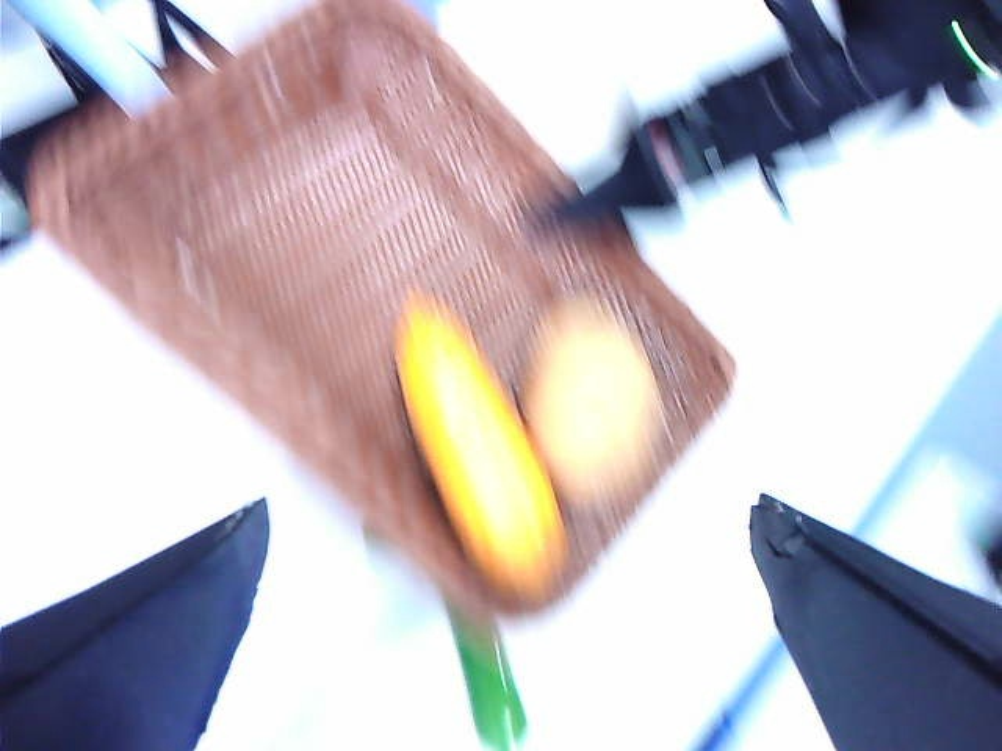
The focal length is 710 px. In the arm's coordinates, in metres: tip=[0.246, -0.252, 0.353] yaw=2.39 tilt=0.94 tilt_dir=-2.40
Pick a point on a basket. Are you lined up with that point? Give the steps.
Basket: pixel (313, 237)
Going straight down, the gripper lands at: (457, 726)
Gap right in the picture ≈ -0.091 m
Gap up in the picture ≈ 0.222 m
Picture right, in the arm's axes = (cos(yaw), sin(yaw)) = (cos(2.39), sin(2.39)) = (-0.731, 0.683)
Picture up, in the arm's axes = (-sin(yaw), cos(yaw)) = (-0.683, -0.731)
Move = gap right × picture right + gap up × picture up = -0.091 × (-0.731, 0.683) + 0.222 × (-0.683, -0.731) = (-0.085, -0.224) m
New position = tip + move = (0.246, -0.252) + (-0.085, -0.224) = (0.161, -0.476) m
Length of the move = √((-0.085)² + (-0.224)²) = 0.240 m
Lined up (within 0.02 m)? 0.240 ≥ 0.02, so no
